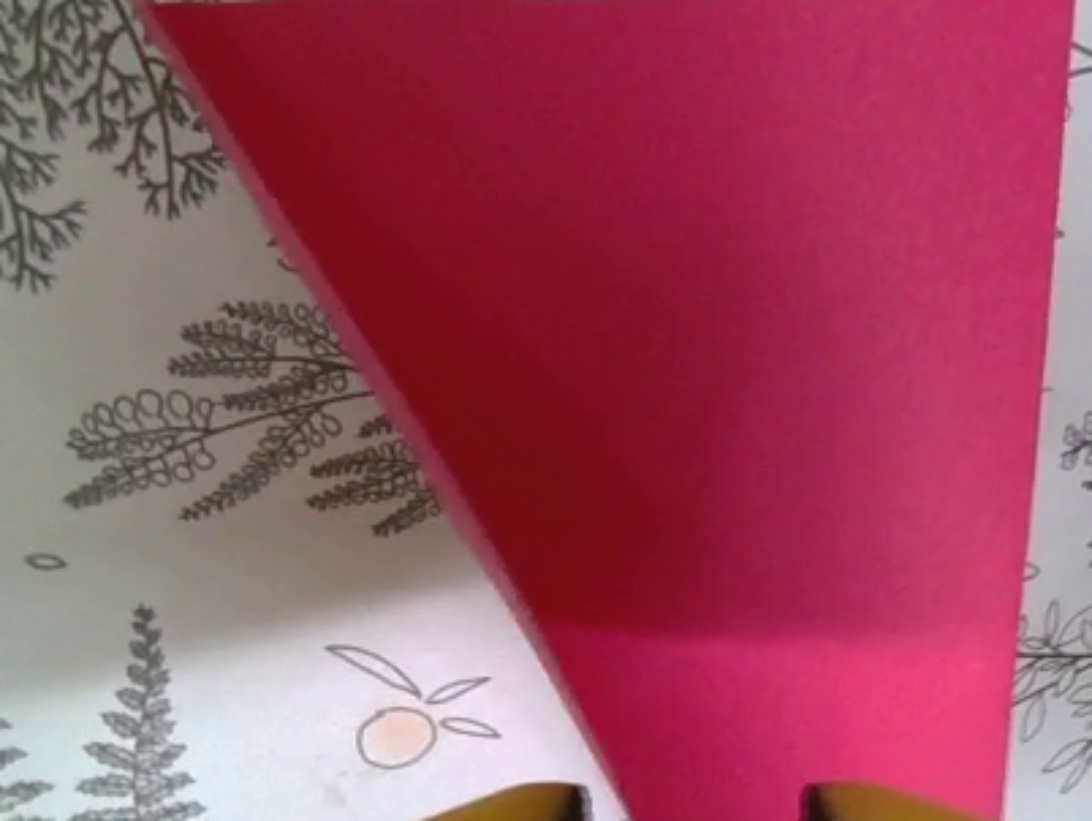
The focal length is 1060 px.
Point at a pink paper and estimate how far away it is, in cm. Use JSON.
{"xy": [683, 273], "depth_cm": 10.1}
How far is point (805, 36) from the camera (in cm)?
9.5
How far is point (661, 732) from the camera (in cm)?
12.0
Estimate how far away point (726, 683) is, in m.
0.120
